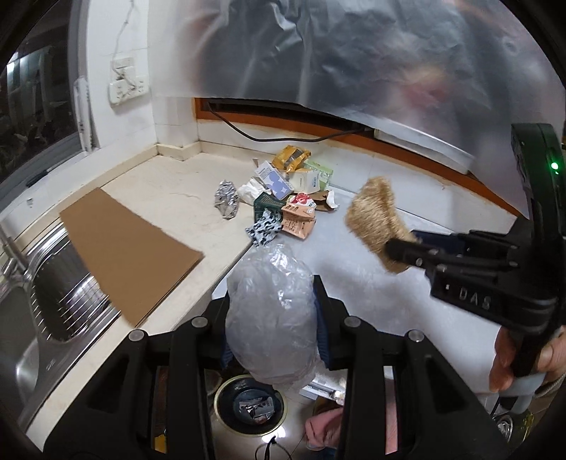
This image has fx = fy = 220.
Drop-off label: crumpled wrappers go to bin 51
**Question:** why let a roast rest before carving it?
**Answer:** So it keeps its juices.

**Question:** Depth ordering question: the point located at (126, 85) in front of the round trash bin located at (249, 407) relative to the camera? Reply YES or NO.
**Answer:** YES

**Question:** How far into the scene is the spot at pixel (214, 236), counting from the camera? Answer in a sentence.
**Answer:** The spot at pixel (214, 236) is at a depth of 37.5 cm.

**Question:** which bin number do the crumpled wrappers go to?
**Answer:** bin 51

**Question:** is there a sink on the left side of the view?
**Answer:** Yes, a metal one.

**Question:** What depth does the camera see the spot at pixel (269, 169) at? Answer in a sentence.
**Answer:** The distance between the lens and the spot at pixel (269, 169) is 43.4 cm.

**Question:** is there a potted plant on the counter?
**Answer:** No, there's no potted plant on the counter.

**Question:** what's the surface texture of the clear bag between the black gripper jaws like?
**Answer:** It's crinkled all over with shiny creases.

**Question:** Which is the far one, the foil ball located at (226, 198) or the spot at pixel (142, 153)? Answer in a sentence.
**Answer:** Between the spot at pixel (142, 153) and the foil ball located at (226, 198), the one that lies farther from the camera is the spot at pixel (142, 153).

